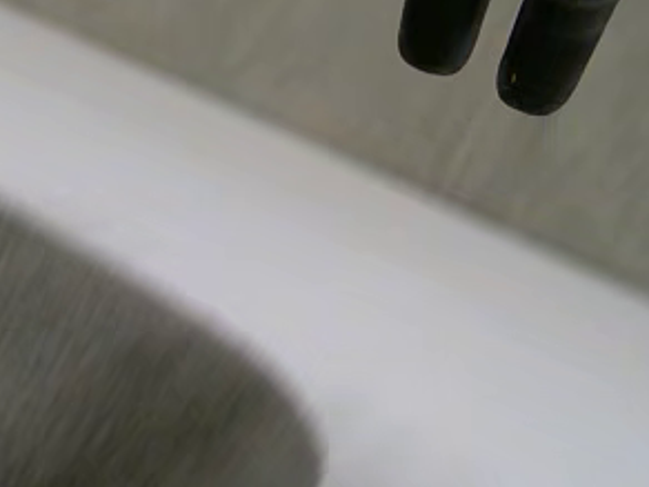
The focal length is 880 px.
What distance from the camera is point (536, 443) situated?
419mm

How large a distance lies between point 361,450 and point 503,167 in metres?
0.350

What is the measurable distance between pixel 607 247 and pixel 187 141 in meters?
0.308

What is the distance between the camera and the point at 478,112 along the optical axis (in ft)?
2.201

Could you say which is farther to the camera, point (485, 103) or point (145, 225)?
point (485, 103)

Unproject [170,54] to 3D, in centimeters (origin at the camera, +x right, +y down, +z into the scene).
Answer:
(-13.7, -16.8, 77.7)

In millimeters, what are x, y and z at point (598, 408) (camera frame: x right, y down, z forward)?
(138, 85, 471)

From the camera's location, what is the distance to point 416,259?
0.584 m

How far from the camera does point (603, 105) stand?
2.085 feet

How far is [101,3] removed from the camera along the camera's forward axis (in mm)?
797

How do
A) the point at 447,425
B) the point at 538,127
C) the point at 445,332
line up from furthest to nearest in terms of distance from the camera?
the point at 538,127 > the point at 445,332 > the point at 447,425

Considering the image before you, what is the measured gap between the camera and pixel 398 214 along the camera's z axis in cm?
64.7

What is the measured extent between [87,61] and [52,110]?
0.480ft

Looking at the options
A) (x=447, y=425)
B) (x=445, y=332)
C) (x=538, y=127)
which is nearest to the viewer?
(x=447, y=425)

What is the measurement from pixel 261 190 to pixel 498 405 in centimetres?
24.1

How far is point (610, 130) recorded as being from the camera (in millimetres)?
636

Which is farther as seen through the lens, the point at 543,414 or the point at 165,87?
the point at 165,87

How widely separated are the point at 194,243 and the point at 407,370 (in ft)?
0.478

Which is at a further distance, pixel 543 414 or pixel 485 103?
pixel 485 103

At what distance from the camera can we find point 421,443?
1.285ft

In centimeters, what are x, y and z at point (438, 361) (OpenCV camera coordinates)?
(5.8, 6.1, 46.5)

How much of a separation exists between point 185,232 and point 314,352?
0.127m

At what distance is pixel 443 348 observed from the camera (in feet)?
1.584
